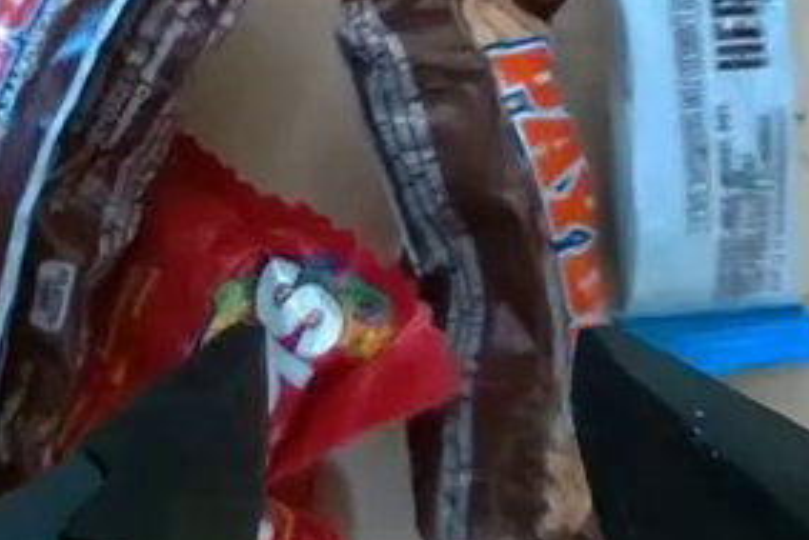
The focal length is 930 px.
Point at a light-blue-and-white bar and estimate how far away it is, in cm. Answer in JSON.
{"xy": [690, 52], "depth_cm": 12.8}
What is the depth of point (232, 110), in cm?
14.3
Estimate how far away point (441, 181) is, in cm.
12.0
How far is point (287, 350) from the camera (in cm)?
12.7
